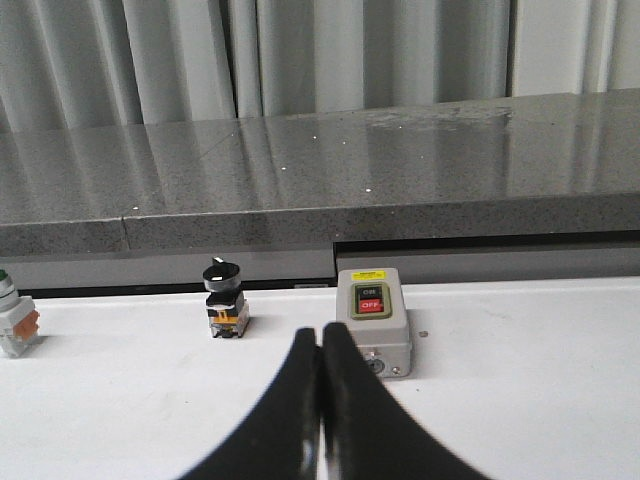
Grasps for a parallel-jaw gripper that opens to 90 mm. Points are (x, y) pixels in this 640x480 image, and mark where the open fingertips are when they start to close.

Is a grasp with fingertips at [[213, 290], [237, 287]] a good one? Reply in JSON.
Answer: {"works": false, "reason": "too_narrow"}

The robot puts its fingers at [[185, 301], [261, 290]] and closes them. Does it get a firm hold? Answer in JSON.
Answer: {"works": true}

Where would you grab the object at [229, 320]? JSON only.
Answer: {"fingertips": [[195, 298], [254, 286]]}

